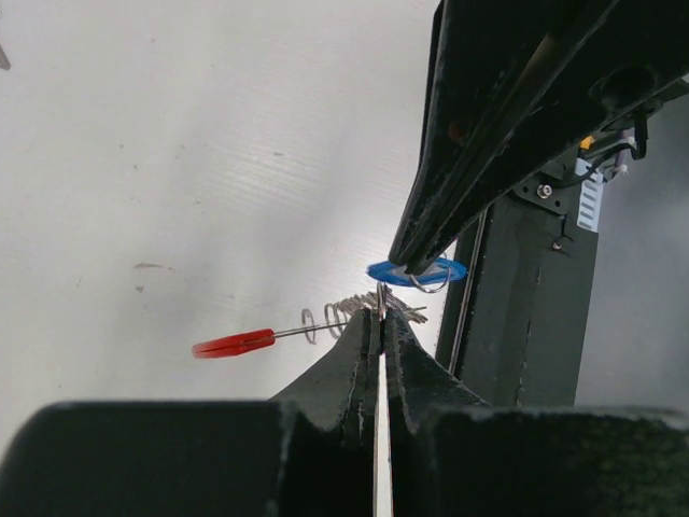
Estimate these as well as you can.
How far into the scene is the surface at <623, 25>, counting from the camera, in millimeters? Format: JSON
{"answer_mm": 69}
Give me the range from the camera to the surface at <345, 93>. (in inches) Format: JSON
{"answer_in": 15.7}
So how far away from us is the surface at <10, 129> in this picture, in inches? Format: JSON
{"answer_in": 12.8}
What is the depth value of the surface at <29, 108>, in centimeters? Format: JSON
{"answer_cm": 33.1}
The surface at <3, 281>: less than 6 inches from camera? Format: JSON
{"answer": false}
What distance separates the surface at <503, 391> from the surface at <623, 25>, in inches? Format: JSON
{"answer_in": 15.2}
